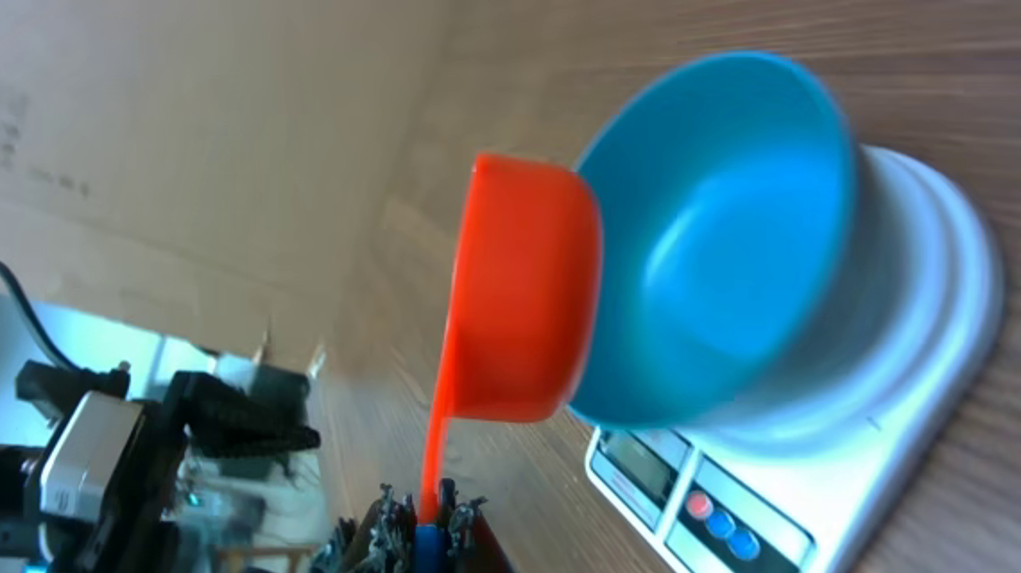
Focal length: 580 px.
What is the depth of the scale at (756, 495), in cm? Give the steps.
True size ≈ 19.8 cm
Opposite edges: (670, 566), (986, 232)
Apparent size = √((986 - 670)² + (566 - 232)²) = 460 px
Distance = focal length · true size / apparent size = 580 · 19.8 / 460 = 25.0 cm
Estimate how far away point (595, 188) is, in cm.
31.9
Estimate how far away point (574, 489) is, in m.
0.397
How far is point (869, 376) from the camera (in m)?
0.217
